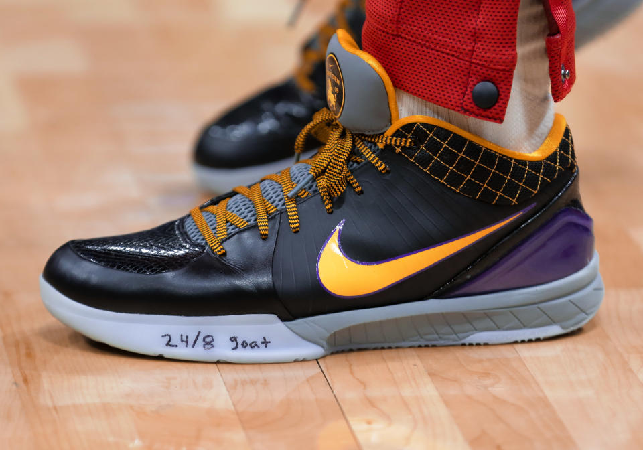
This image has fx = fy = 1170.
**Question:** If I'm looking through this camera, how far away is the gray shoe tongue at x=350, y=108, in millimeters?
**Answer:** ~647 millimeters

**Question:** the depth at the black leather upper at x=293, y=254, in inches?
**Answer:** ~26.1 inches

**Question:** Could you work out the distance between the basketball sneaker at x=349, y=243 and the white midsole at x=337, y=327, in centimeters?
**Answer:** ~5.1 centimeters

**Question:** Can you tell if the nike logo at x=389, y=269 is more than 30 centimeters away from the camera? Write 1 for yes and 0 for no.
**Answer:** 1

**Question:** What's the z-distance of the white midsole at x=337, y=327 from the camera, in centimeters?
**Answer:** ~67.4 centimeters

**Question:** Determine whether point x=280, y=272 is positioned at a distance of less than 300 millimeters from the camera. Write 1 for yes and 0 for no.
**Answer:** 0

